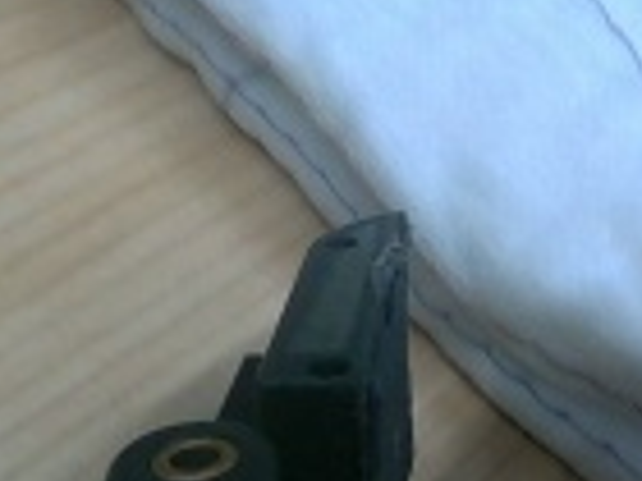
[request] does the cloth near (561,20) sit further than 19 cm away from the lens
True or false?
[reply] False
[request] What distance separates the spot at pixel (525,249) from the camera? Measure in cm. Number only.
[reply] 11.7
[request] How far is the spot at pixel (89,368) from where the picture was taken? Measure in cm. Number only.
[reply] 12.8
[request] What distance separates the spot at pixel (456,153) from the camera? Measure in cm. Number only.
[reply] 12.3
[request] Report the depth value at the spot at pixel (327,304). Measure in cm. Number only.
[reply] 8.2
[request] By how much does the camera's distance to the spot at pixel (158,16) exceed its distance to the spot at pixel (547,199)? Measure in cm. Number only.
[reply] 3.9
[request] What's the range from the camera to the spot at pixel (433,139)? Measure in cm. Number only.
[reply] 12.4
